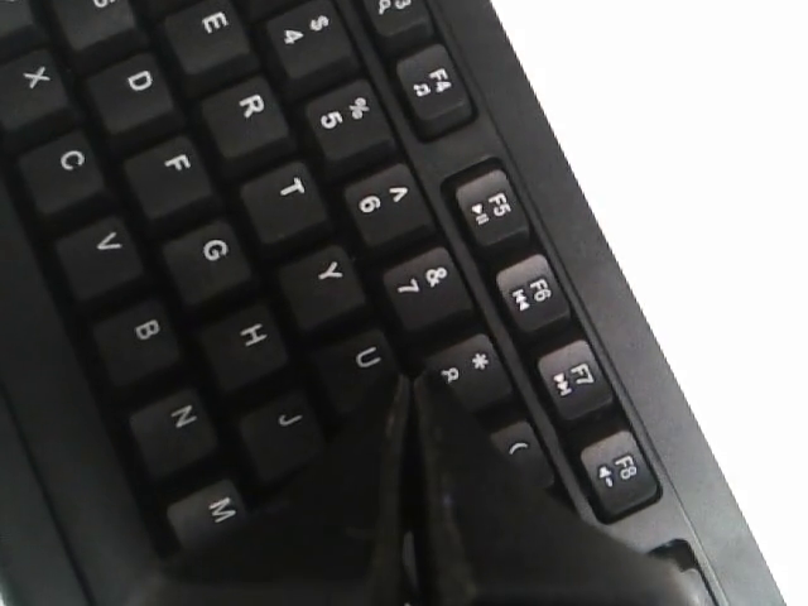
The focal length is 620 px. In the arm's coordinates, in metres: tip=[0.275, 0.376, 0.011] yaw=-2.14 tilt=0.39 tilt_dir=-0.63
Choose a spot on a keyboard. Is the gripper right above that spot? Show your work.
Keyboard: at (203, 265)
Spot straight below the gripper: (410, 447)
Gap right in the picture ≈ -0.042 m
Gap up in the picture ≈ 0.036 m
Picture right, in the arm's axes = (cos(yaw), sin(yaw)) = (cos(-2.14), sin(-2.14)) = (-0.539, -0.842)
Picture up, in the arm's axes = (-sin(yaw), cos(yaw)) = (0.842, -0.539)
Move = gap right × picture right + gap up × picture up = -0.042 × (-0.539, -0.842) + 0.036 × (0.842, -0.539) = (0.053, 0.016) m
Goal = tip + move = (0.275, 0.376) + (0.053, 0.016) = (0.328, 0.392) m
Distance to move = √(0.053² + 0.016²) = 0.055 m
Lined up (within 0.02 m)? 0.055 ≥ 0.02, so no
